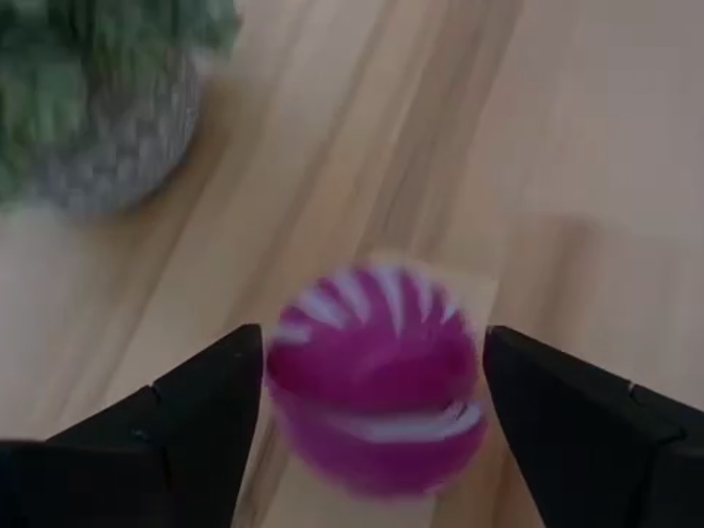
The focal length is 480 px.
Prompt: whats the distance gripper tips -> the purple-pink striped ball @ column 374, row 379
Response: 10 millimetres

